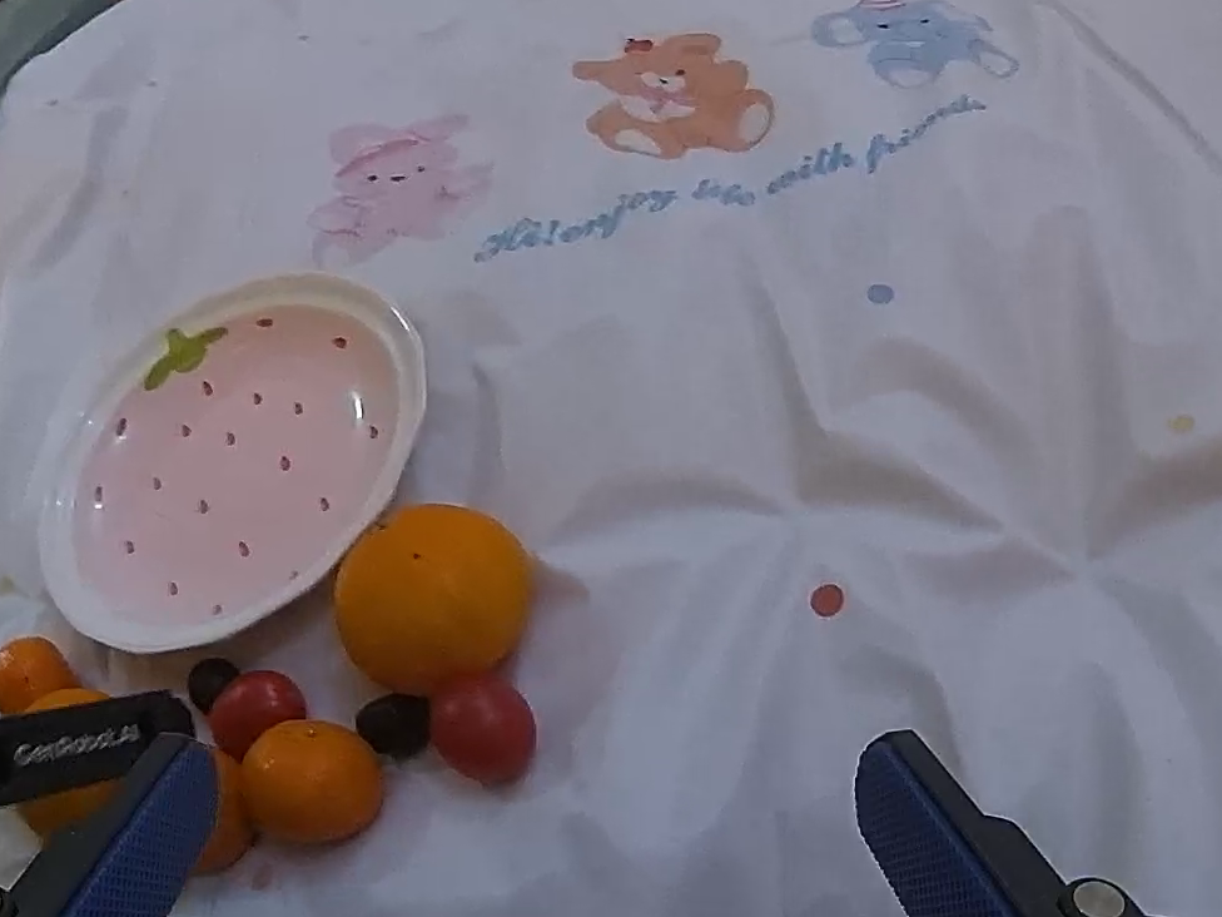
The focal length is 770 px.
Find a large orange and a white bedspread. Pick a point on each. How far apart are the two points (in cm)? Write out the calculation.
Large orange: at (433, 588), depth ≈ 22.5 cm
White bedspread: at (1018, 351), depth ≈ 24.0 cm
Difference across the image ≈ 22.3 cm
Depth difference = 24.0 − 22.5 = 1.5 cm
Straight-line distance = √(difference across the image² + depth difference²) = √(22.3² + 1.5²) = 22.4 cm
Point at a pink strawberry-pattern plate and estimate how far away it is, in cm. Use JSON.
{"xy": [232, 459], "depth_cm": 33.6}
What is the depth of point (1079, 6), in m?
0.323
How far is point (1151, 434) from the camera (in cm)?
20.3
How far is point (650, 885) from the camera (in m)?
0.182
